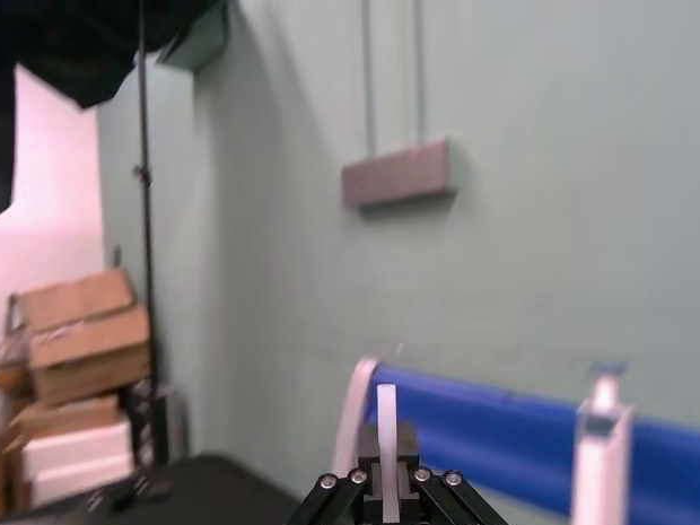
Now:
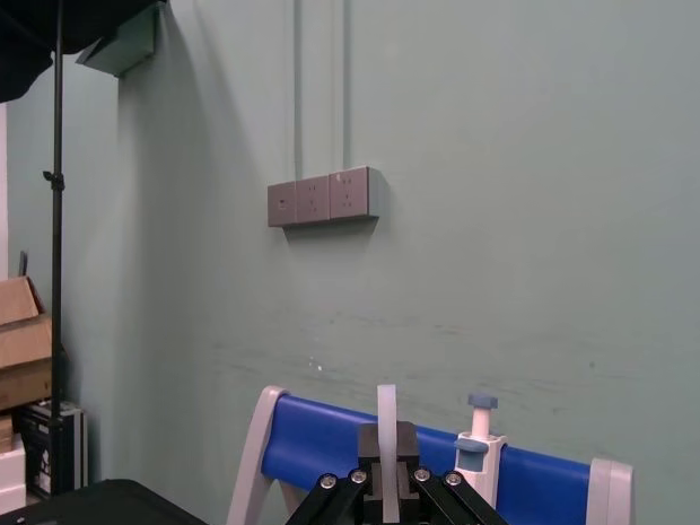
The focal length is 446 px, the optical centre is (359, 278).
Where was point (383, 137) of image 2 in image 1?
[460, 106]
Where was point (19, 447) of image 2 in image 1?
[124, 422]
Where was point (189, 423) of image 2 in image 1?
[272, 402]
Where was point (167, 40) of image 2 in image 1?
[236, 31]
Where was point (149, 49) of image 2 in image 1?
[220, 42]
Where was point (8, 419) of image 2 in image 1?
[114, 397]
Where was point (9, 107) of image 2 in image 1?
[99, 112]
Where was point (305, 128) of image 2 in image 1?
[377, 104]
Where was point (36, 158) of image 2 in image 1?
[124, 158]
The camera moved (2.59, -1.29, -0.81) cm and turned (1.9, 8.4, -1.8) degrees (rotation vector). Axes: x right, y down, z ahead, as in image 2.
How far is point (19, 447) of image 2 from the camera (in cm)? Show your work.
Match in image 1: (124, 422)
Lens distortion: small
Corrected for the turn = (124, 422) rotated by (-1.9, -8.4, 1.8) degrees = (24, 444)
Parallax in x = 24 - 19 = 5 px, too small to triangulate
Depth ≈ 149.1 cm
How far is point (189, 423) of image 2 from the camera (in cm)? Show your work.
Match in image 1: (272, 402)
Lens distortion: small
Corrected for the turn = (272, 402) rotated by (-1.9, -8.4, 1.8) degrees = (196, 420)
Parallax in x = 196 - 189 = 7 px, too small to triangulate
Depth ≈ 119.3 cm
